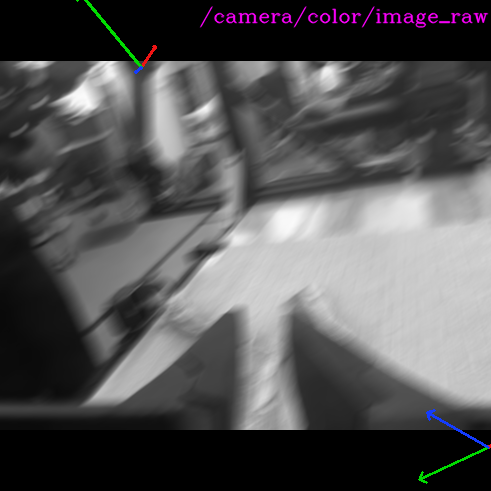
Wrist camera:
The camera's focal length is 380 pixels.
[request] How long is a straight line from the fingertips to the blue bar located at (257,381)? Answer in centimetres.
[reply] 21.7 cm
